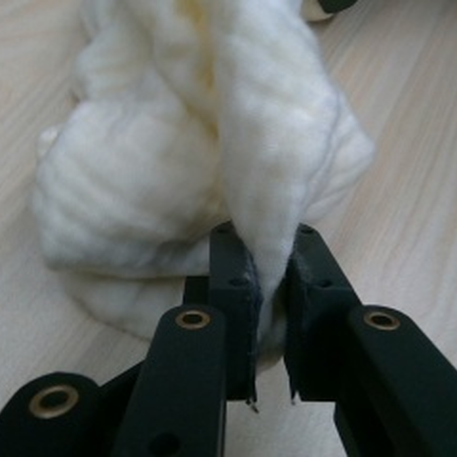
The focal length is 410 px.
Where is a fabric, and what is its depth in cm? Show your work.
Location: (212, 136)
Edges: (40, 160), (358, 174)
Span in pixels = √((358 − 40)² + (174 − 160)²) = 318 px
Real span ≈ 7.7 cm
Depth = focal length × real span ÷ span in pixels = 410 × 7.7 ÷ 318 = 9.9 cm
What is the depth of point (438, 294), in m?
0.140
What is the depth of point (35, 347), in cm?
11.3
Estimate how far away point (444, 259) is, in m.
0.146
